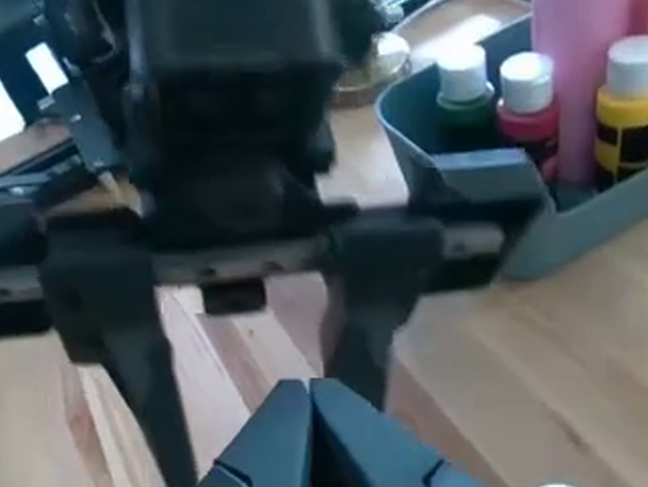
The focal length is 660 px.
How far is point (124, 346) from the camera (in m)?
0.173
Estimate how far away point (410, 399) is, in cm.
35.4
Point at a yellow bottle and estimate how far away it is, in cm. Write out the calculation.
Pixel: (630, 95)
Edge pixels: (631, 37), (631, 176)
Apparent span = 176 - 37 = 139 px
Real span ~ 7.7 cm
Depth = focal length * real span / apparent span = 660 * 7.7 / 139 = 36.6 cm
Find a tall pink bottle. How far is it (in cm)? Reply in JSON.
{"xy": [580, 5], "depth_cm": 33.8}
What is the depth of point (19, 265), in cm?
18.4
